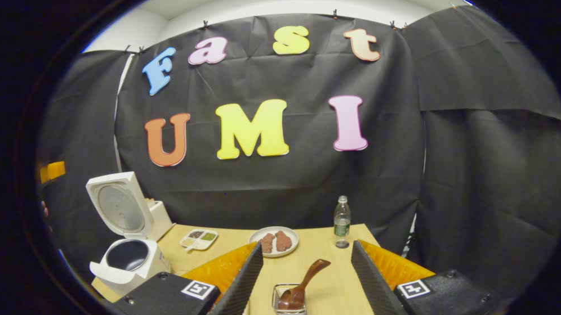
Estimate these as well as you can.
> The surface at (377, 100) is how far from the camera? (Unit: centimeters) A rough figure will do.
81 cm
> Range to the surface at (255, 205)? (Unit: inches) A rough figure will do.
34 in
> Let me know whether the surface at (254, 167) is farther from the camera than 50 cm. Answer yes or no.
Yes
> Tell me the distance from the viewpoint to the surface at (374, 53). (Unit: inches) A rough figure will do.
32 in
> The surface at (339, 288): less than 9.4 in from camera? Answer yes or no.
No
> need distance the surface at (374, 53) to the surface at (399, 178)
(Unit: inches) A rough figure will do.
34 in
